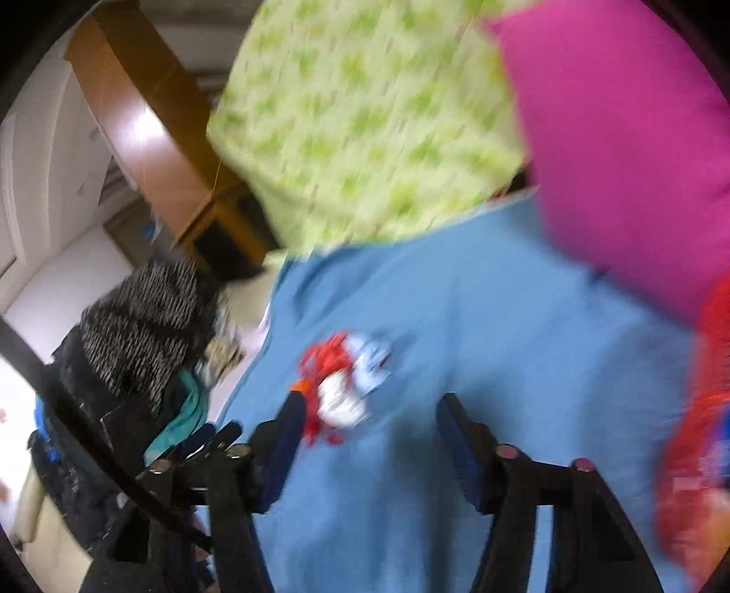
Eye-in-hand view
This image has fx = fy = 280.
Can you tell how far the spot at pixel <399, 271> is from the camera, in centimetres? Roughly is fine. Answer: 59 cm.
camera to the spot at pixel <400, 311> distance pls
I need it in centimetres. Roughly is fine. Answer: 48 cm.
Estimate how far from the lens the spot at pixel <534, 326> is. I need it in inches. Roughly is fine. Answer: 12 in.
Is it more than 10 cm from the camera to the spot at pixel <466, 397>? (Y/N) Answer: Y.
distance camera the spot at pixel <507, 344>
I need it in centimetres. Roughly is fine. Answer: 30 cm.
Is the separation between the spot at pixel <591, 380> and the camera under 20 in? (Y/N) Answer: Y.
